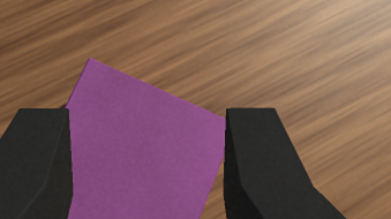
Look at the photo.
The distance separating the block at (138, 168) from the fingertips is 0.115 m.
